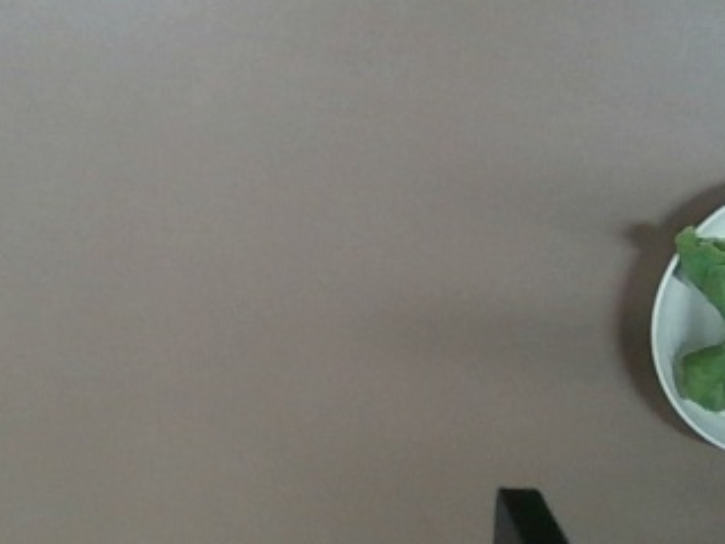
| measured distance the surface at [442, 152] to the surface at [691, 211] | 0.17 m |
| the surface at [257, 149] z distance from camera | 0.60 m |
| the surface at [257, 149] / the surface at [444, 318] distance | 0.18 m |
